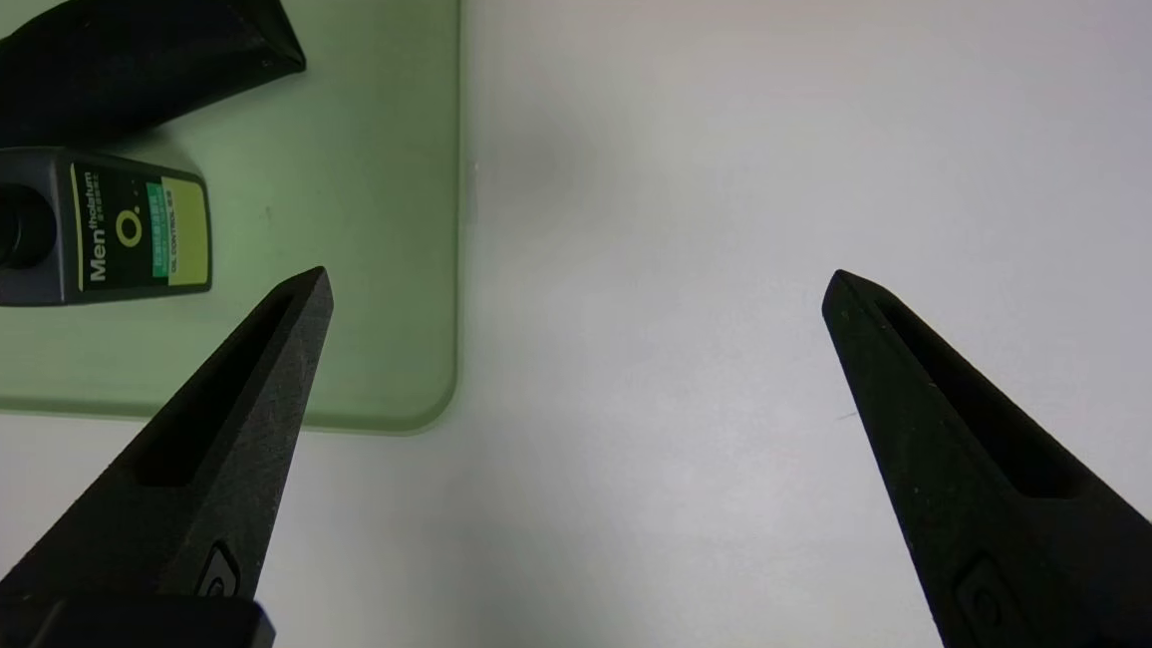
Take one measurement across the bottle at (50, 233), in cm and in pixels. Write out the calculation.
Physical size ≈ 6.0 cm
Opposite edges: (46, 148), (54, 304)
Apparent size = √((54 − 46)² + (304 − 148)²) = 156 px
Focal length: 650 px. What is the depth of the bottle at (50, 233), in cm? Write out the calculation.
Depth = focal length × physical size ÷ apparent size = 650 × 6.0 ÷ 156 = 25.0 cm
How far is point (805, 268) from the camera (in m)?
0.316
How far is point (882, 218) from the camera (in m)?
0.310
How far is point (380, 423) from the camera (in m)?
0.347
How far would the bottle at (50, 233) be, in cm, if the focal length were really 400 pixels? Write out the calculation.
Depth = focal length × physical size ÷ apparent size = 400 × 6.0 ÷ 156 = 15.4 cm
